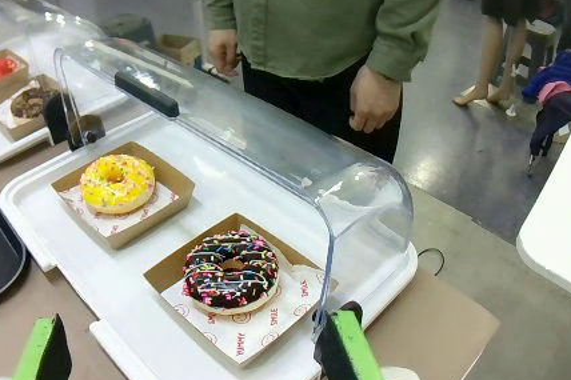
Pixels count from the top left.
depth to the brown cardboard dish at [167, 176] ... 60.4 centimetres.
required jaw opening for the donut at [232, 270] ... 9.0 centimetres.
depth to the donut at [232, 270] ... 45.5 centimetres.
